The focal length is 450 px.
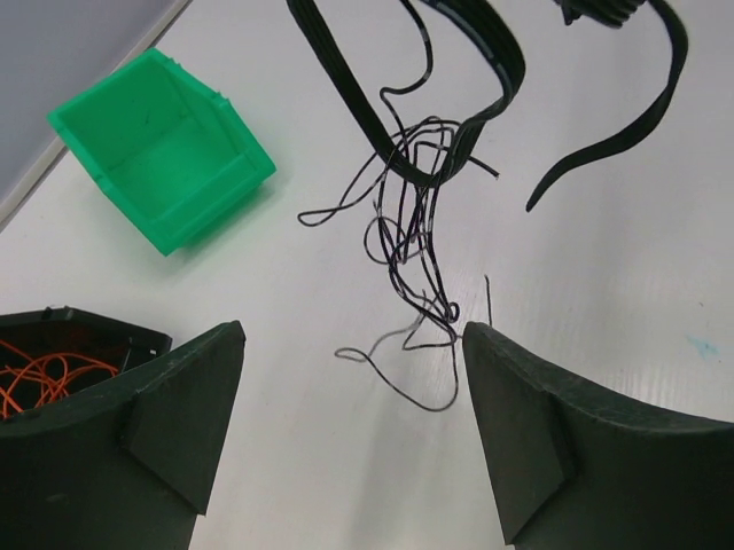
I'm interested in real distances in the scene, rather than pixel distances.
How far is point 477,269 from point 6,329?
32.2 cm

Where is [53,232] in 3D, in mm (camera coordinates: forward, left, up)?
(439, 313, 49)

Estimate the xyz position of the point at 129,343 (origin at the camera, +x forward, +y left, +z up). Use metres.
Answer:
(0.300, 0.163, -0.042)

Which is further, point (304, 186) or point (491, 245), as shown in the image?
point (304, 186)

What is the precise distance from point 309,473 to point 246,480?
0.04 m

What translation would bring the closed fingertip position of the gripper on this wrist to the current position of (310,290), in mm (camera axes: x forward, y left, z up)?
(199, 41, 9)

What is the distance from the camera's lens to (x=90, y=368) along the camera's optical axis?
0.33 meters

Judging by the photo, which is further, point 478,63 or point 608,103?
point 478,63

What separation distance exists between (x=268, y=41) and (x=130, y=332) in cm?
40.0

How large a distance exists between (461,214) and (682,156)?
0.18 meters

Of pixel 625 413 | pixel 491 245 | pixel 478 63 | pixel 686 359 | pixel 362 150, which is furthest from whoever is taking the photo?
pixel 478 63

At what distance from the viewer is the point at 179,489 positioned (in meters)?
0.10

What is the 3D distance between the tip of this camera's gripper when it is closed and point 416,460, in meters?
0.16

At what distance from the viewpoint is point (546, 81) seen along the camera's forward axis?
0.41 metres

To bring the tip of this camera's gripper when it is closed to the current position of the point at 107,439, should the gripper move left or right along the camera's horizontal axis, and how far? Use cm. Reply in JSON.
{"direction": "left", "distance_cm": 3.7}

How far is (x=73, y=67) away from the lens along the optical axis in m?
0.54

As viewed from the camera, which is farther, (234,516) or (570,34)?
(570,34)

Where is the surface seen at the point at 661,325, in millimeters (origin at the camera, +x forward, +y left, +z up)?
(284, -186, -28)

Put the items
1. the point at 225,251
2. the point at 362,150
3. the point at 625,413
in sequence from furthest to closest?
the point at 362,150 → the point at 225,251 → the point at 625,413

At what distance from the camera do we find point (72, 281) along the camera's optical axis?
40.1 cm

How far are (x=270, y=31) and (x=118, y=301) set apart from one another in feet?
1.23

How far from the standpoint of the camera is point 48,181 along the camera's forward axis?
0.48 m

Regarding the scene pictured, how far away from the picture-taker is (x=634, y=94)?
384mm

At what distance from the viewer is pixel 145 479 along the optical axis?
0.279 ft

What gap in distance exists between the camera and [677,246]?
309 mm

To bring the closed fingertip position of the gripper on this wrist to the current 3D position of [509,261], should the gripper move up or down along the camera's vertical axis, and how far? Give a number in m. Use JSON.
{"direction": "up", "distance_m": 0.031}

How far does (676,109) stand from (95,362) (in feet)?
1.65
